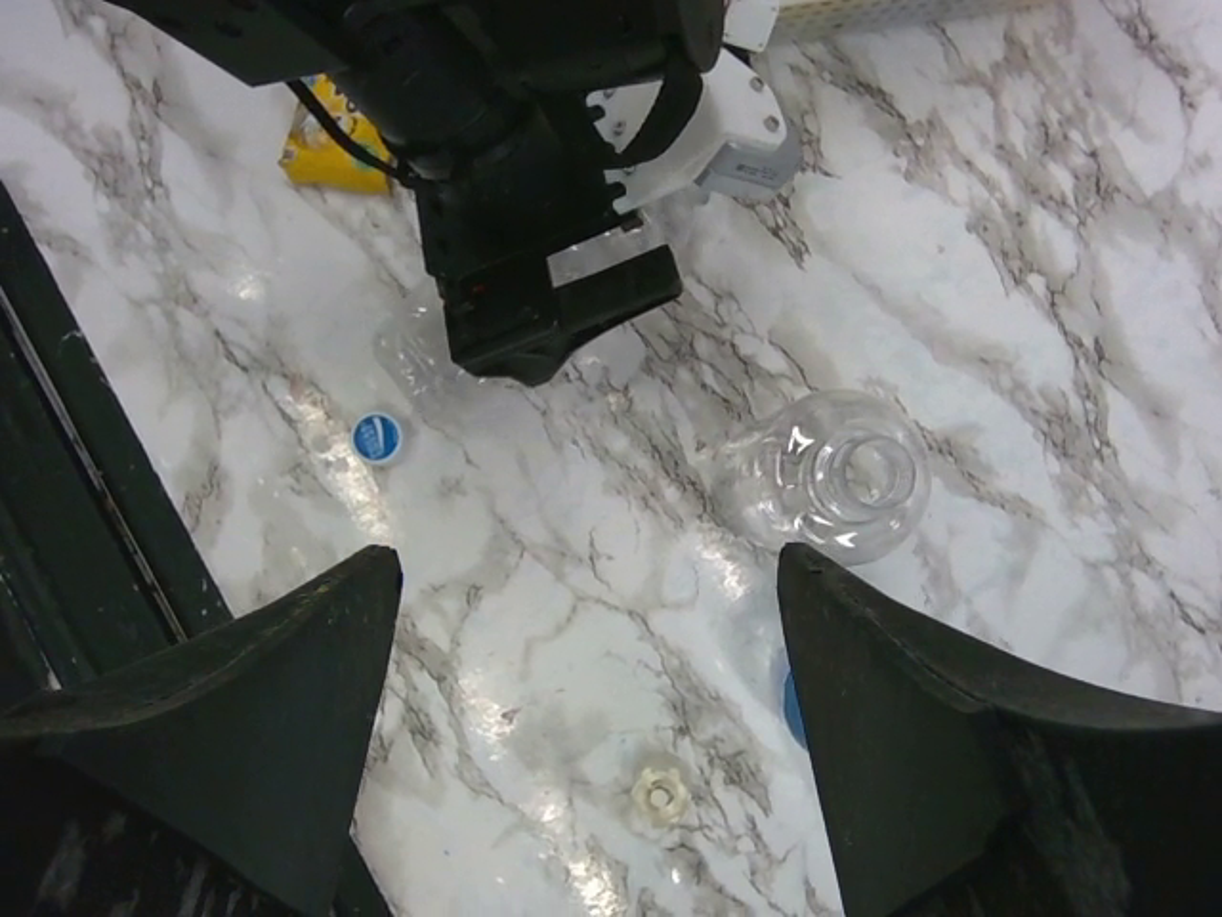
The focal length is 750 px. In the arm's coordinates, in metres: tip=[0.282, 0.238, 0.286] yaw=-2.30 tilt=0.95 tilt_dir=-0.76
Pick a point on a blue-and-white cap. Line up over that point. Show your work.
Blue-and-white cap: at (377, 436)
Spot straight below the gripper: (590, 535)
Error right in the image ≈ -0.114 m
Error up in the image ≈ 0.056 m
Image right, in the arm's axes = (cos(yaw), sin(yaw)) = (cos(-2.30), sin(-2.30)) = (-0.666, -0.746)
Image up, in the arm's axes = (-sin(yaw), cos(yaw)) = (0.746, -0.666)
Move = error right × image right + error up × image up = -0.114 × (-0.666, -0.746) + 0.056 × (0.746, -0.666) = (0.118, 0.048) m
Goal = tip + move = (0.282, 0.238) + (0.118, 0.048) = (0.400, 0.286) m
Length of the move = √(0.118² + 0.048²) = 0.127 m
Lined up before the move (within 0.02 m)? 0.127 ≥ 0.02, so no
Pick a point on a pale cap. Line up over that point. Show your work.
Pale cap: at (659, 791)
Spot straight below the gripper: (590, 535)
Error right in the image ≈ 0.036 m
Error up in the image ≈ -0.141 m
Image right, in the arm's axes = (cos(yaw), sin(yaw)) = (cos(-2.30), sin(-2.30)) = (-0.666, -0.746)
Image up, in the arm's axes = (-sin(yaw), cos(yaw)) = (0.746, -0.666)
Move = error right × image right + error up × image up = 0.036 × (-0.666, -0.746) + (-0.141) × (0.746, -0.666) = (-0.129, 0.067) m
Goal = tip + move = (0.282, 0.238) + (-0.129, 0.067) = (0.153, 0.305) m
Length of the move = √((-0.129)² + 0.067²) = 0.145 m
Lined up before the move (within 0.02 m)? 0.145 ≥ 0.02, so no
